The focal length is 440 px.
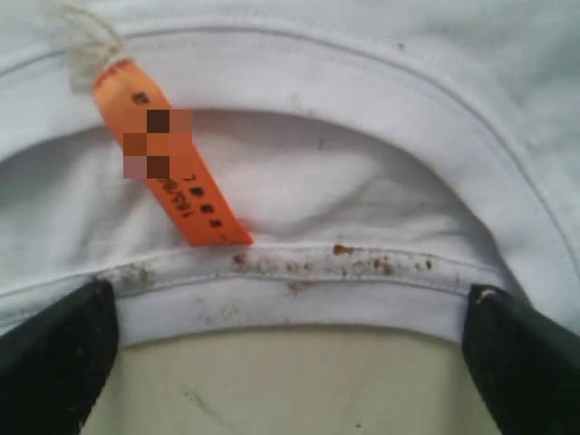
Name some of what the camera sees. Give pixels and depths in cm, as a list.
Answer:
- collar (299, 290): 12.1 cm
- orange tag (168, 159): 9.8 cm

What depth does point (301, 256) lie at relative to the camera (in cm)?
11.6

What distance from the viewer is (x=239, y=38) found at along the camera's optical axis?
101 millimetres

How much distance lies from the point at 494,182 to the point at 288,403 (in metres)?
0.086

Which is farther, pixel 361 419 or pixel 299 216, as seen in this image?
pixel 361 419

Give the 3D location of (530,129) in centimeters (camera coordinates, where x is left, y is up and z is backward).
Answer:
(-6.1, 1.7, -11.3)

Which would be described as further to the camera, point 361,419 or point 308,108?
point 361,419

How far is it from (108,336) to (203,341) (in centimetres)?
2.6

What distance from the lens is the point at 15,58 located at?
0.101 m

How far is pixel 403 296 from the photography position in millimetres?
124

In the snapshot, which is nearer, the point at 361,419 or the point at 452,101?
the point at 452,101

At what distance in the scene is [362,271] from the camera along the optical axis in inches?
4.70

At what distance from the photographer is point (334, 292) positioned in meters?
0.121

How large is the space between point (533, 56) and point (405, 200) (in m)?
0.045

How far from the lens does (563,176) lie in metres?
0.117

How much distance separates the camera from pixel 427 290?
0.123 meters

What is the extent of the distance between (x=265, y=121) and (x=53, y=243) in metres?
0.062

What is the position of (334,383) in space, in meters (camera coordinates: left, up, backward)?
(-0.014, -0.055, -0.134)
